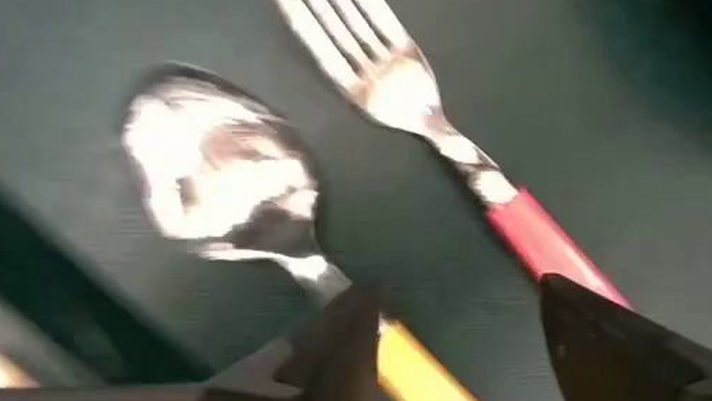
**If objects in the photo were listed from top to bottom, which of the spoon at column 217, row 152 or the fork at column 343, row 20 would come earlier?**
the fork

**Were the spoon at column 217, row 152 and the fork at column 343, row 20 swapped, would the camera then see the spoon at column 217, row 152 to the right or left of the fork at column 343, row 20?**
right

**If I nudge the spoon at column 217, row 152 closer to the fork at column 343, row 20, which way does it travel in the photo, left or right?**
right

